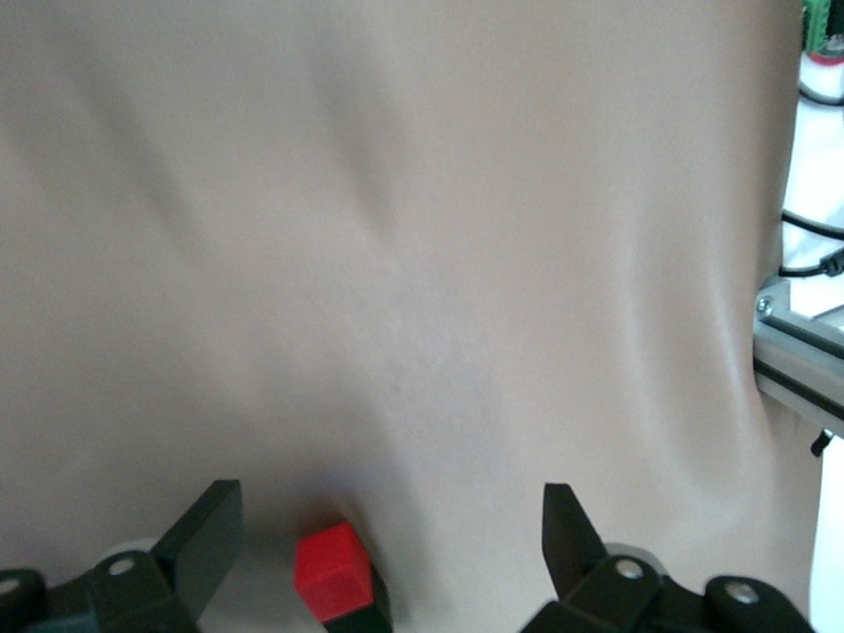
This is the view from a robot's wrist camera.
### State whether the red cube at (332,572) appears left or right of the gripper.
left

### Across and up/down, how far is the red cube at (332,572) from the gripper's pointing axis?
left by 4.3 centimeters; down by 9.1 centimeters

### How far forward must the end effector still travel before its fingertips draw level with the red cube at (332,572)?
11.6 centimeters

